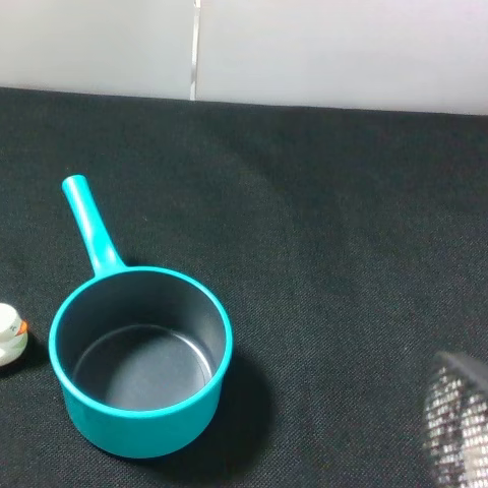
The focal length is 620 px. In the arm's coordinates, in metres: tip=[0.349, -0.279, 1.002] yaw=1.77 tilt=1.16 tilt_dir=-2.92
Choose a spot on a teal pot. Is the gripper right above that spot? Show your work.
Teal pot: pixel (141, 421)
Where the gripper would land: below the picture
Offset right in the picture ≈ -0.024 m
Offset up in the picture ≈ 0.106 m
Picture right, in the arm's axes = (cos(yaw), sin(yaw)) = (cos(1.77), sin(1.77)) = (-0.198, 0.980)
Picture up, in the arm's axes = (-sin(yaw), cos(yaw)) = (-0.980, -0.198)
Move = offset right × picture right + offset up × picture up = -0.024 × (-0.198, 0.980) + 0.106 × (-0.980, -0.198) = (-0.099, -0.045) m
Goal = tip + move = (0.349, -0.279) + (-0.099, -0.045) = (0.250, -0.324) m
Length of the move = √((-0.099)² + (-0.045)²) = 0.109 m
Lined up (within 0.02 m)? 0.109 ≥ 0.02, so no
